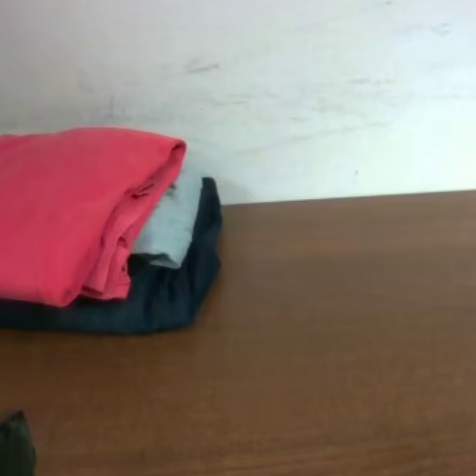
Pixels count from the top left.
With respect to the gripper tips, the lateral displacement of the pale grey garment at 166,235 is 0.088 m to the left.
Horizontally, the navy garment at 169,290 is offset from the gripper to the left.
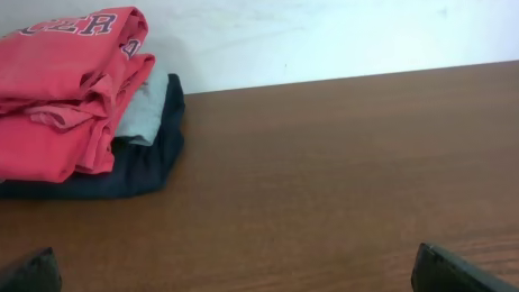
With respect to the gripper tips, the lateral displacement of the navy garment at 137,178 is 0.107 m to the left.
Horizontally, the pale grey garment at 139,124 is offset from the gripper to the left.
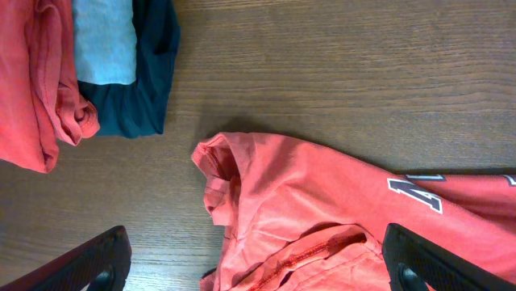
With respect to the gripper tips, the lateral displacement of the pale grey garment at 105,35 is 0.119 m to the left.
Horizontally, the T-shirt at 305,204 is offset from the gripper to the right.
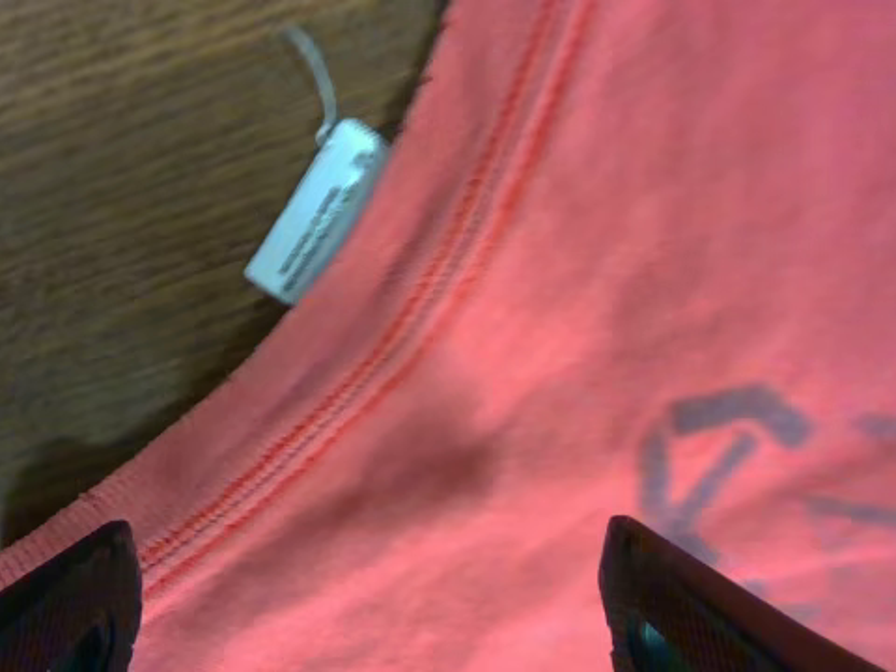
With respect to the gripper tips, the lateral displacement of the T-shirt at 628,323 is 0.050 m to the right.
